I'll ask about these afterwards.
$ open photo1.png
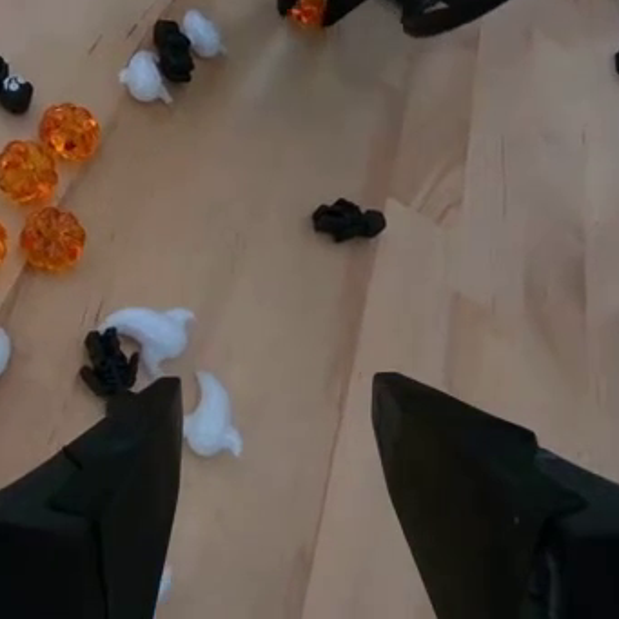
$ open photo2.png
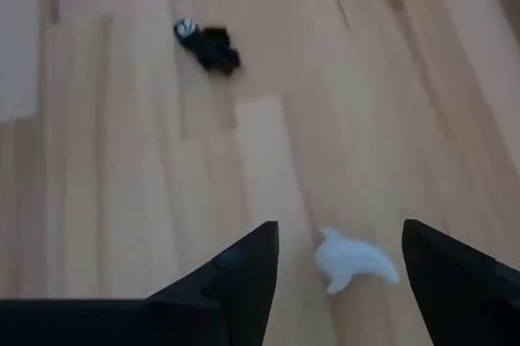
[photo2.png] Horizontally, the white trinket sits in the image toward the right.
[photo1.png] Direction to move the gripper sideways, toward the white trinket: left.
